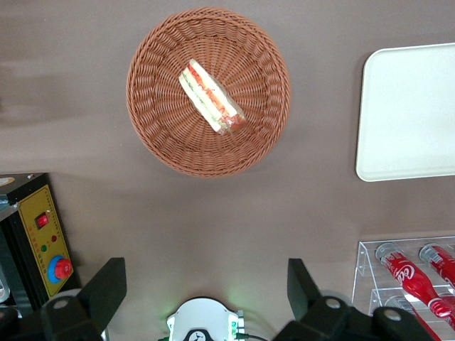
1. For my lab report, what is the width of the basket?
288 mm
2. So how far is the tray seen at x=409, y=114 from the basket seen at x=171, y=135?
~484 mm
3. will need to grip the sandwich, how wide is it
Probably around 53 mm.
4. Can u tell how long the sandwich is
My estimate is 149 mm.
